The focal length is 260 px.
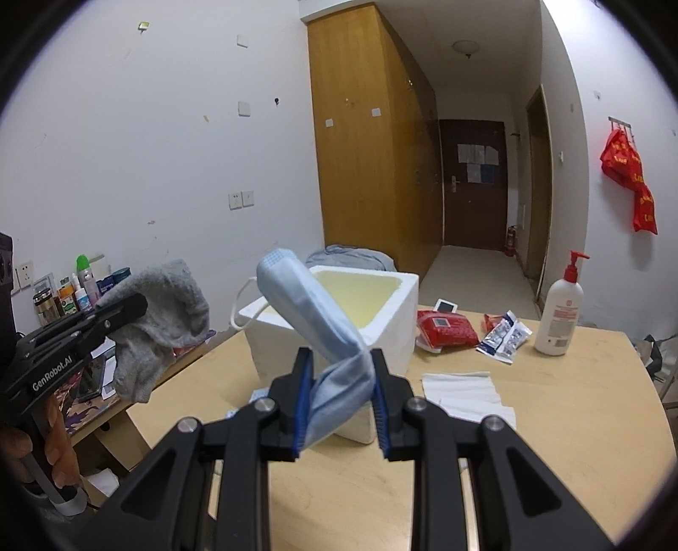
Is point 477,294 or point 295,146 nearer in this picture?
point 295,146

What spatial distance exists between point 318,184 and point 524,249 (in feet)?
8.488

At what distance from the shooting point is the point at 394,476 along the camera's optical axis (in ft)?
0.766

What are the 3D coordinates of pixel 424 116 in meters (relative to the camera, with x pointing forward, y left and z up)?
(2.294, -0.932, 1.894)

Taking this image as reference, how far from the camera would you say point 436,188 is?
3.011 meters

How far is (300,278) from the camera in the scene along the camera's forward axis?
0.121m

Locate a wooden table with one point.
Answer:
(572, 424)

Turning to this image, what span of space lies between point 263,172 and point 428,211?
192.4 cm

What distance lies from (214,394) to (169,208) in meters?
0.907

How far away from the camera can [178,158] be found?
0.879 metres

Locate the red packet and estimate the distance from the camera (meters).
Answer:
(445, 331), 0.413 meters

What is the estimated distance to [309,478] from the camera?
0.239m

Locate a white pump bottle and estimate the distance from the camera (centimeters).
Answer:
[558,317], 33.4 centimeters

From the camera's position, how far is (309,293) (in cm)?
11.4

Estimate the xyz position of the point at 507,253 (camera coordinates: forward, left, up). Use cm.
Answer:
(328.1, -250.0, 53.2)

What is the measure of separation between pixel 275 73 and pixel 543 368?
1.919 meters

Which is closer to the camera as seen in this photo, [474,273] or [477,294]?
[477,294]

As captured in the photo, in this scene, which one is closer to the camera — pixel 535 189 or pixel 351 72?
pixel 351 72

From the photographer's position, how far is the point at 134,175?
71.7 cm

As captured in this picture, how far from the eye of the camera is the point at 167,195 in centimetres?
87.8

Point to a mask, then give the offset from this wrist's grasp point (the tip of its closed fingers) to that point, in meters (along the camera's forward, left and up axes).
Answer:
[322,335], offset (-0.026, 0.008, 0.018)
